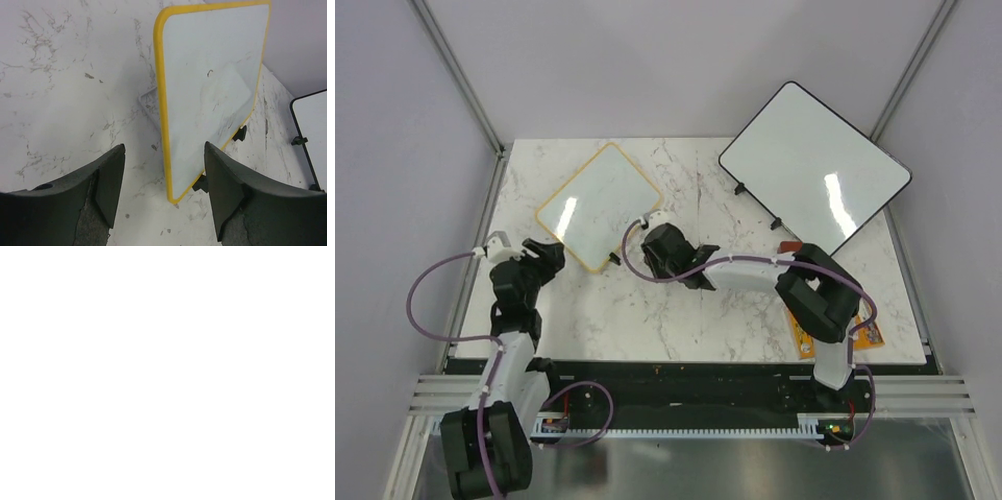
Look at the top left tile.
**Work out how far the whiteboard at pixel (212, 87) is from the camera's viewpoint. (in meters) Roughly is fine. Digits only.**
0.24

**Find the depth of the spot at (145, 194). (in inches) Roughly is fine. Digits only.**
10

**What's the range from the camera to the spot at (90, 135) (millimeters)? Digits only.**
234

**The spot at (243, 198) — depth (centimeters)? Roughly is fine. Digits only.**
7

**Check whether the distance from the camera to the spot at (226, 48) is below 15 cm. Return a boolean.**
false

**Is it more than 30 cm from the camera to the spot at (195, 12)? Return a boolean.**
false

